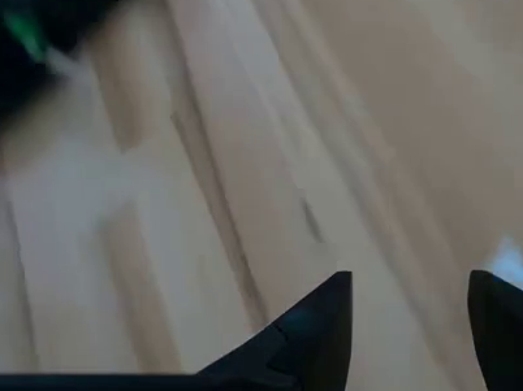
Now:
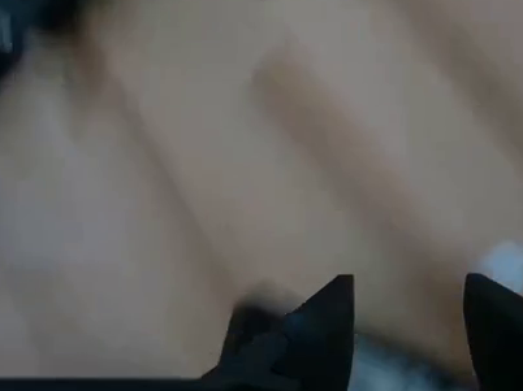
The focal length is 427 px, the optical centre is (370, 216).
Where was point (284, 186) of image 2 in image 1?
[105, 334]
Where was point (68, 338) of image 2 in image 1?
out of view
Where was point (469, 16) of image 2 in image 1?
[259, 228]
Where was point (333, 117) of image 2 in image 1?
[152, 285]
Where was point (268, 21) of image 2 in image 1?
[129, 188]
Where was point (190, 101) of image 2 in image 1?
[62, 239]
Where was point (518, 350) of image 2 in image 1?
on the gripper
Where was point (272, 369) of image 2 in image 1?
on the gripper
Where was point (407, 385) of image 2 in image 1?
out of view
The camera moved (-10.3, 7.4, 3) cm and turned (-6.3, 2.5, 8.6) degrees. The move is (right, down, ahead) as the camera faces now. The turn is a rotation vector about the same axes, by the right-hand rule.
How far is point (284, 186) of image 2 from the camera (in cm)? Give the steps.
Same point in image 1: (105, 334)
Lens distortion: small
With the camera's turn undone = (105, 334) rotated by (6.3, -2.5, -8.6) degrees = (104, 327)
Shift in x = 104 − 284 = -180 px
Pixels from centre = 104 − 370 = -266 px
Depth = (focal length × move right − pixels from centre × move ahead) ÷ shift = (427 × (-10.3) − (-266) × 3) ÷ (-180) = (-4398.1 − (-798)) ÷ (-180) = -3600.1 ÷ (-180) = 20.0 cm
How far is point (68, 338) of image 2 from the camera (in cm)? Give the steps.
Same point in image 1: out of view, so can't triangulate
Estimated depth ≈ 23.8 cm
